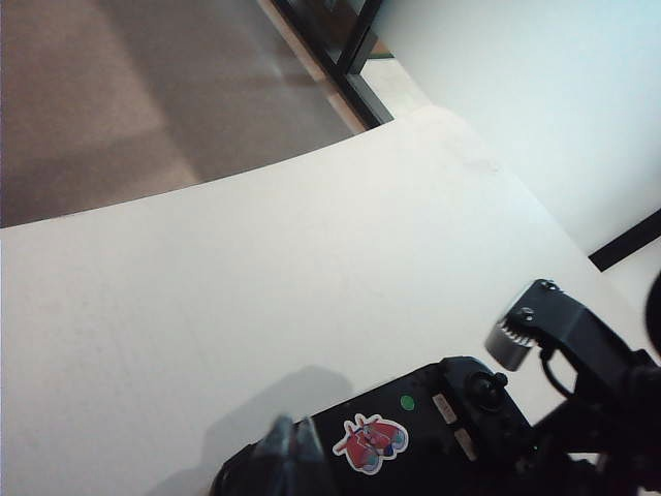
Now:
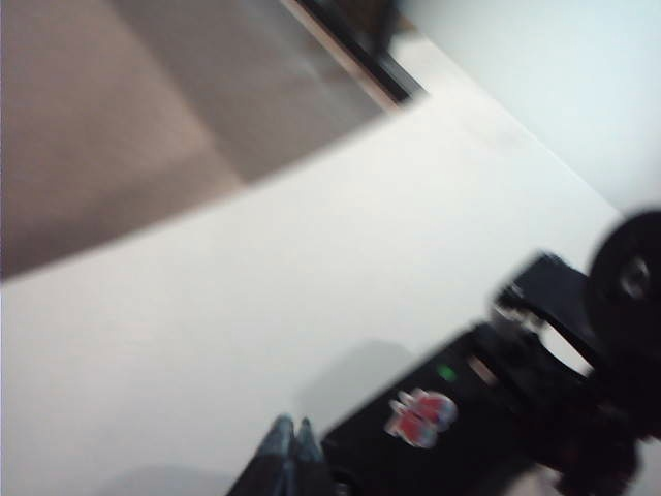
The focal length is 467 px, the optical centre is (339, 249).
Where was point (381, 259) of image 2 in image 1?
[348, 274]
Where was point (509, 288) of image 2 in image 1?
moved
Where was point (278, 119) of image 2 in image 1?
[239, 114]
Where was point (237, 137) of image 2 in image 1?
[192, 125]
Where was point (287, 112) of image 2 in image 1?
[249, 109]
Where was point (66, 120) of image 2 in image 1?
[7, 74]
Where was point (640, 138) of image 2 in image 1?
[583, 194]
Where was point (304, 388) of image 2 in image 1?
[253, 401]
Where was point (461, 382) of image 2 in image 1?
[418, 413]
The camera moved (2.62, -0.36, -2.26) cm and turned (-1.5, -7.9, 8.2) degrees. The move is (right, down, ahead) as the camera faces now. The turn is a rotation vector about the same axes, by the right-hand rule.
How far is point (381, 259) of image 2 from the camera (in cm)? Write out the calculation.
In image 1: (348, 274)
Lens distortion: small
Corrected for the turn = (348, 274) rotated by (1.5, 7.9, -8.2) degrees = (415, 256)
Disparity in x = 415 - 381 = 34 px
Pixels from centre = 415 - 339 = 76 px
Depth = (focal length * move right - pixels from centre * move ahead) / disparity = (467 * 2.62 - 76 * (-2.26)) / 34 = (1223.54 - (-171.76)) / 34 = 1395.3 / 34 = 41.0 cm
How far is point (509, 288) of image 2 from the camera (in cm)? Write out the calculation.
In image 1: it moved, so can't triangulate
Depth by eye ~ 31.3 cm
